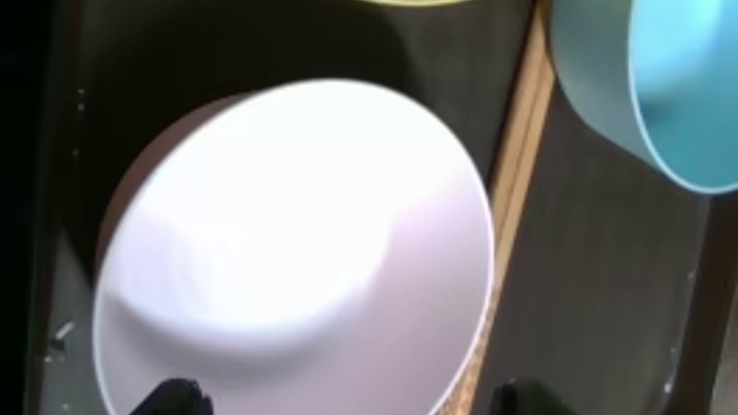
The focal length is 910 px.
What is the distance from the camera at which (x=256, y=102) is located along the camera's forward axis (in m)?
0.230

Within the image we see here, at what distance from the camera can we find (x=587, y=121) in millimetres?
327

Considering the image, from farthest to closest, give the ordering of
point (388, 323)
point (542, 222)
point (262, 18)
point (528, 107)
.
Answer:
point (542, 222), point (528, 107), point (388, 323), point (262, 18)

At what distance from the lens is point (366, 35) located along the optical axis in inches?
11.38

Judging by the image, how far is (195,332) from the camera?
28.2cm

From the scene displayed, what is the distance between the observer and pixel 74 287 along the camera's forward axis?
0.264 m

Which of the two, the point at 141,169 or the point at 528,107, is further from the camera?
the point at 528,107

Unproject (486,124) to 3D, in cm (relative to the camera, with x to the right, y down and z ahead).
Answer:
(4.2, -3.0, 32.4)

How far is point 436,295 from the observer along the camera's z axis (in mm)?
292

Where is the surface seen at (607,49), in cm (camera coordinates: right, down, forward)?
(7.5, -5.0, 28.4)

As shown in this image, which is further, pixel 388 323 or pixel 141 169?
pixel 388 323

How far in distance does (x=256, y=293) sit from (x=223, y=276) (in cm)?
1.4

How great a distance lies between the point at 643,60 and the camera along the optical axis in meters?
0.352

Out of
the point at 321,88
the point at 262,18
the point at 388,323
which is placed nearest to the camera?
the point at 321,88

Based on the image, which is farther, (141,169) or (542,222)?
(542,222)

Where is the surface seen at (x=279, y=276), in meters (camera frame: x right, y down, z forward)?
(-0.029, 0.021, 0.293)

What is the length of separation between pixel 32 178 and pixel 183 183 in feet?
0.156

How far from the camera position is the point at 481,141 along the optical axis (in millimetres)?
325

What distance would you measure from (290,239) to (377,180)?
0.033 m

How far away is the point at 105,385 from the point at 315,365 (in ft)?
0.293

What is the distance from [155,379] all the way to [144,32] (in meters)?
0.099

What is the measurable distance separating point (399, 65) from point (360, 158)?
0.127 ft

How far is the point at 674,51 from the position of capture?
356 mm
